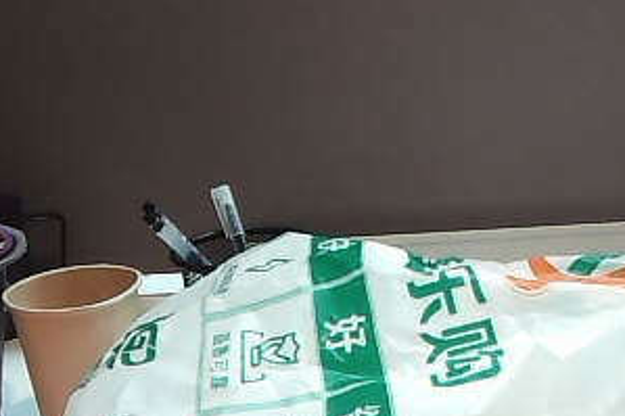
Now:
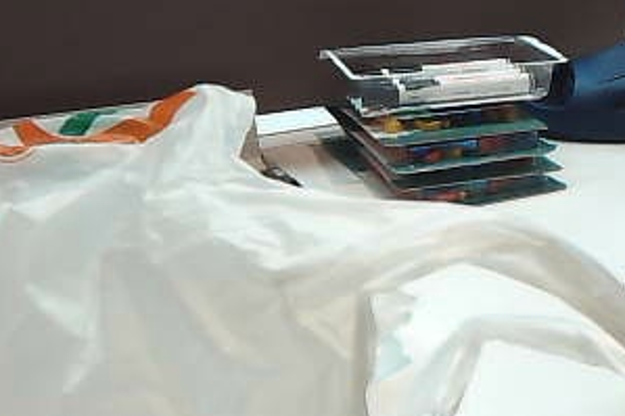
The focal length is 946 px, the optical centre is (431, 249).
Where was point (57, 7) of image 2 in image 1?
[525, 132]
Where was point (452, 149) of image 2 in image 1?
out of view
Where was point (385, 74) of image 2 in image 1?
out of view
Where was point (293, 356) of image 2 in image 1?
out of view
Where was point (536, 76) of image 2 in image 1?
out of view
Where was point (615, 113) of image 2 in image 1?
out of view
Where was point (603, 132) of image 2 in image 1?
out of view
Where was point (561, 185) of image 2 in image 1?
out of view
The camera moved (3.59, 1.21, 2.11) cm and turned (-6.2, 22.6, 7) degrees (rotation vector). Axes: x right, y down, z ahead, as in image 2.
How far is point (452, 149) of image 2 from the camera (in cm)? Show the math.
Match in image 1: out of view, so can't triangulate
Depth ≈ 68.9 cm
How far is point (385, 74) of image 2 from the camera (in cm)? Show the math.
Match in image 1: out of view, so can't triangulate
Depth ≈ 73.4 cm
